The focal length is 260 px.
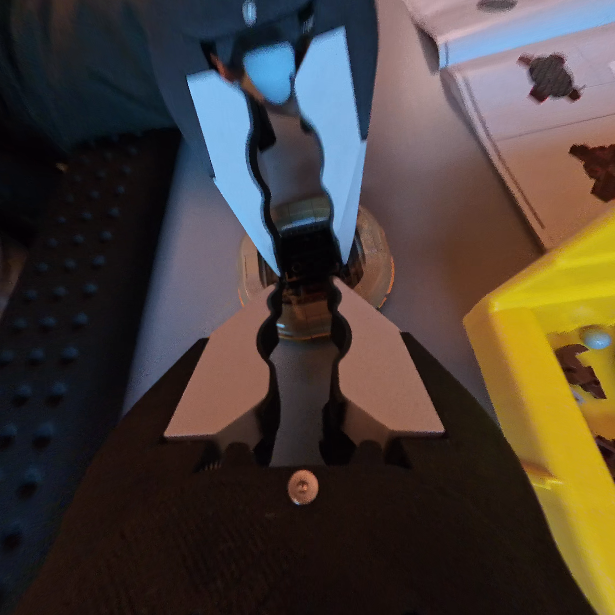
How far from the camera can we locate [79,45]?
0.574 feet

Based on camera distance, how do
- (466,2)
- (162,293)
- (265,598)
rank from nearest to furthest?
(265,598)
(162,293)
(466,2)

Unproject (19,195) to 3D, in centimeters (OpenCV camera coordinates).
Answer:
(-25.4, -9.8, 22.8)

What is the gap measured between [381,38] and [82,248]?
0.334 m

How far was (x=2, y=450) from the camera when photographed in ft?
0.462

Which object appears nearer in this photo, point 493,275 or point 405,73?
point 493,275

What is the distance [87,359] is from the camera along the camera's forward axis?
0.155m

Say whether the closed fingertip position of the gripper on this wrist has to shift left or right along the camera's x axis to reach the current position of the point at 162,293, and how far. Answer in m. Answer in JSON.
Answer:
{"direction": "left", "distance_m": 0.104}

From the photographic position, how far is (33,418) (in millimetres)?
145

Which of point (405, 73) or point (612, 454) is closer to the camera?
point (612, 454)

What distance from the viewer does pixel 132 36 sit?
0.552 ft

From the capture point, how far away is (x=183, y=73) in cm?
11.4

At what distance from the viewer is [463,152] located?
19.3 cm

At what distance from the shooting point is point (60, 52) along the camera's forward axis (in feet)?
0.596

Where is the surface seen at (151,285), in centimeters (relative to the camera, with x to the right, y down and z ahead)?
(-11.6, -1.6, 19.2)

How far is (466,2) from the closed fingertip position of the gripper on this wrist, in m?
0.338

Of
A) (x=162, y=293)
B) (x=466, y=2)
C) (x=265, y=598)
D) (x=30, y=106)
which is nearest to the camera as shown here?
(x=265, y=598)

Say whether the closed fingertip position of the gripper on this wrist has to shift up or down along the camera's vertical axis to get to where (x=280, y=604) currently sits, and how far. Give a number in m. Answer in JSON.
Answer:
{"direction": "down", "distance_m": 0.056}

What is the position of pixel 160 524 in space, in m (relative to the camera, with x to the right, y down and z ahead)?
(-0.026, 0.038, 0.045)

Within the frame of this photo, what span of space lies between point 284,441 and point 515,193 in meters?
0.215

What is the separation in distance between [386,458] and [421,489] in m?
0.017

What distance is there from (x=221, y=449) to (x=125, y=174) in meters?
0.239

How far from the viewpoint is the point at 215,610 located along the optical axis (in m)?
0.037

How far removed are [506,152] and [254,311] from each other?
215mm

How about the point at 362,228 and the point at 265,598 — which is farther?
the point at 362,228

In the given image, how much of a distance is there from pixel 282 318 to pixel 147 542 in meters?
0.110

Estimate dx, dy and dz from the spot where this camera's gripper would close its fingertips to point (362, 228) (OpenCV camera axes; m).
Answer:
(0.035, -0.035, 0.005)
